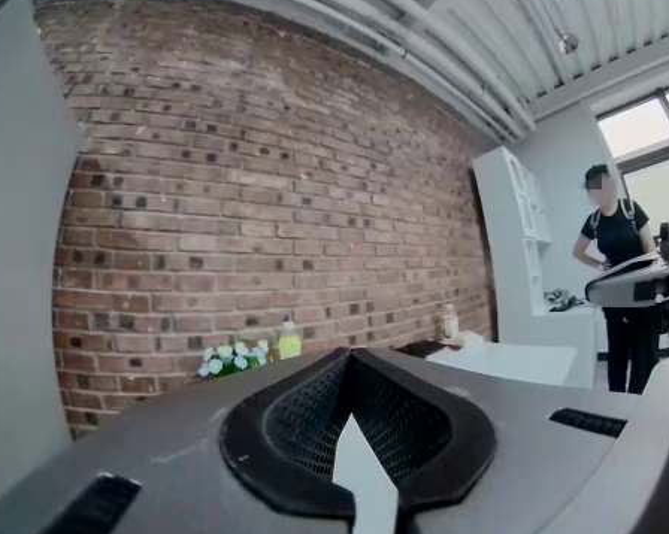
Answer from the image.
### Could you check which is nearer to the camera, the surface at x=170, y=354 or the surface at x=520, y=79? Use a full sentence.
In this photo, of the surface at x=170, y=354 and the surface at x=520, y=79, the one closer to the camera is the surface at x=170, y=354.

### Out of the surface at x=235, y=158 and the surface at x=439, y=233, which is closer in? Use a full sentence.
In this photo, of the surface at x=235, y=158 and the surface at x=439, y=233, the one closer to the camera is the surface at x=235, y=158.

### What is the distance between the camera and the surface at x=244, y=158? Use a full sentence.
The surface at x=244, y=158 appears at a camera distance of 70.4cm.

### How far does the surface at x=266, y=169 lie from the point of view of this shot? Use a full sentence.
Seen from the camera, the surface at x=266, y=169 lies at a depth of 74.3cm.

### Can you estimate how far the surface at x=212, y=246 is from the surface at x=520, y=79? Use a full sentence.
The surface at x=520, y=79 and the surface at x=212, y=246 are 294.0cm apart.

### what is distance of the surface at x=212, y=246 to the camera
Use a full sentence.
From the viewpoint of this photo, the surface at x=212, y=246 is 64.7cm away.

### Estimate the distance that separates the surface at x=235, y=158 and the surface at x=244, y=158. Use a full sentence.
From the surface at x=235, y=158 to the surface at x=244, y=158 it is 3.1cm.

